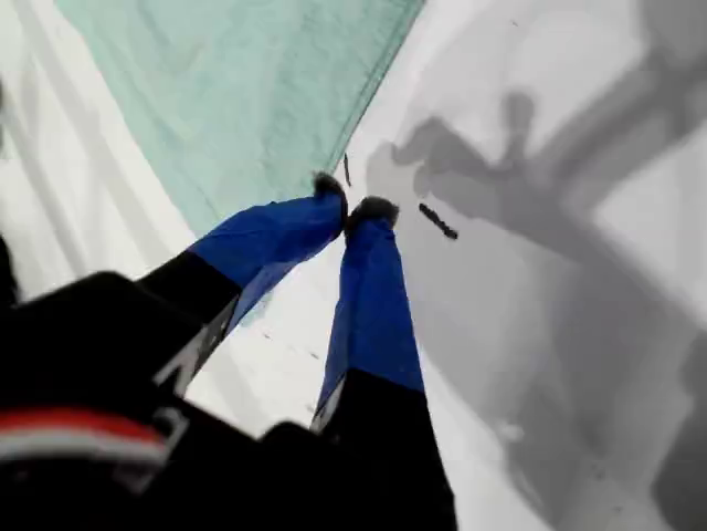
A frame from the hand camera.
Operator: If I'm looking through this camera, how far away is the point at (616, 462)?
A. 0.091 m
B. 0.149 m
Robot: B
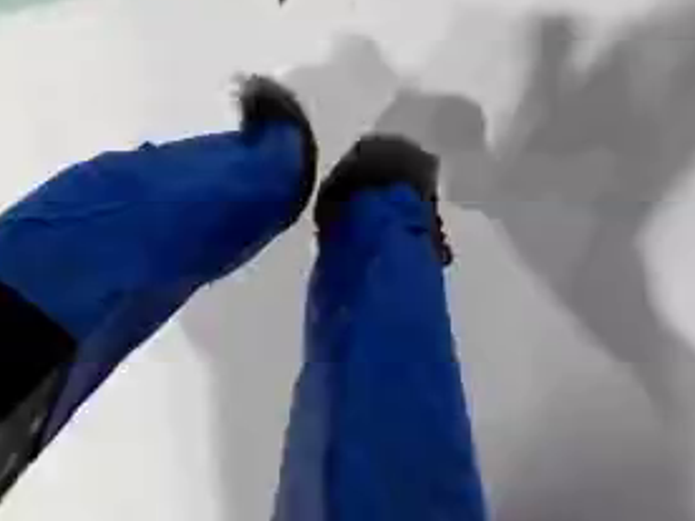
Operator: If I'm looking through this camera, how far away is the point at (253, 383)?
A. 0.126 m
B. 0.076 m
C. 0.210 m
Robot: C
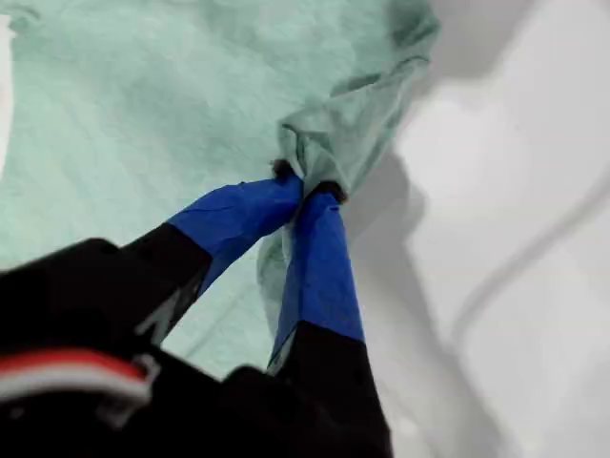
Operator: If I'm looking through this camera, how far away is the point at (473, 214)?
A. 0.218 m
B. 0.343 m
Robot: A
